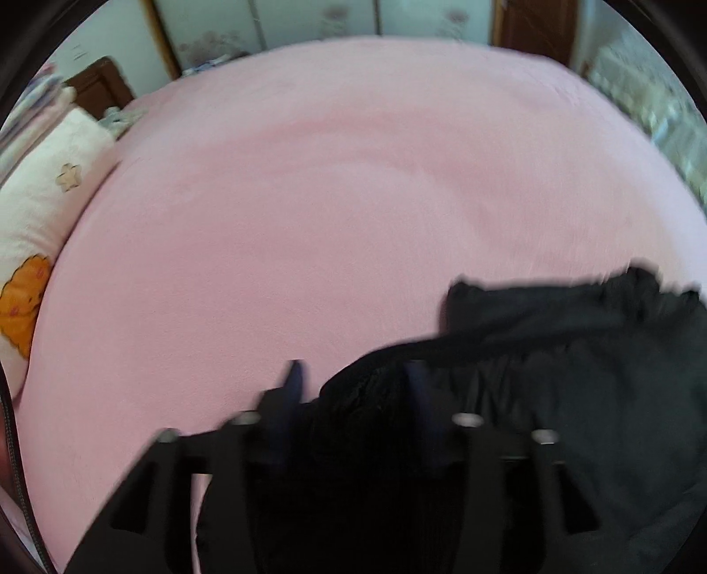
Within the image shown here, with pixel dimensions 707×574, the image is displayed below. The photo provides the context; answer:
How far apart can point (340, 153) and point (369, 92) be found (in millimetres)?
196

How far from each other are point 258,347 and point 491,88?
564 millimetres

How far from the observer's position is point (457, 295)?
165mm

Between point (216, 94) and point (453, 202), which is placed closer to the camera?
point (453, 202)

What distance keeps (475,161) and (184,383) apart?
325 mm

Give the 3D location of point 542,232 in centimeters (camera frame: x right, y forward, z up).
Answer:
(16.3, 18.8, 5.7)

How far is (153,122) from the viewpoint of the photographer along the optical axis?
46.4cm

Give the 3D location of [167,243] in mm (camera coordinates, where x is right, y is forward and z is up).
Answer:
(-185, 224, 56)

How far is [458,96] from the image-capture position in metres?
0.319

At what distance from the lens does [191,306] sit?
187 millimetres

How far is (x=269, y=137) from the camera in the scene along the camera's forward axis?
29.1 cm

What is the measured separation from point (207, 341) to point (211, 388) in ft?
0.115

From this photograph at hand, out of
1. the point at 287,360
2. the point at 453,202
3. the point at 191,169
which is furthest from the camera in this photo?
the point at 191,169

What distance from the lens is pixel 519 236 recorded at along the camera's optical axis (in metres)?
0.188

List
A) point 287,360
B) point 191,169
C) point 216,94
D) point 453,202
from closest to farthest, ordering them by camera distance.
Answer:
point 287,360, point 453,202, point 191,169, point 216,94

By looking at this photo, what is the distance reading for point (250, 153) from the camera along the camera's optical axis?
277 millimetres

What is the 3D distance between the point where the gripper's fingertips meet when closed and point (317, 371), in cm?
3.5

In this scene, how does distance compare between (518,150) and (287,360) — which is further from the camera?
(518,150)

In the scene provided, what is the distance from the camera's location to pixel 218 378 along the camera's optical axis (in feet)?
0.528

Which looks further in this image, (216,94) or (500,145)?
(216,94)

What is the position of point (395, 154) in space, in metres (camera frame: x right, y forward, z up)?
(0.044, 0.245, 0.146)

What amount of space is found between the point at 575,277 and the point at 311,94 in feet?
1.458

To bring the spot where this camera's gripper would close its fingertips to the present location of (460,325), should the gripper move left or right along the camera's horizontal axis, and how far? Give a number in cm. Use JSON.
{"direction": "right", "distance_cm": 6.6}

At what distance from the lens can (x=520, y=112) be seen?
0.970 ft

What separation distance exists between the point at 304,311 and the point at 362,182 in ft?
0.424

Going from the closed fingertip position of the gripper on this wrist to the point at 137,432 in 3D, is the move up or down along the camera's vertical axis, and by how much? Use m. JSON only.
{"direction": "down", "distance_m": 0.068}

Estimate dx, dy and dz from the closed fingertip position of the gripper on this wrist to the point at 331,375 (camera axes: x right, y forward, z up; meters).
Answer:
(-0.012, 0.026, -0.010)
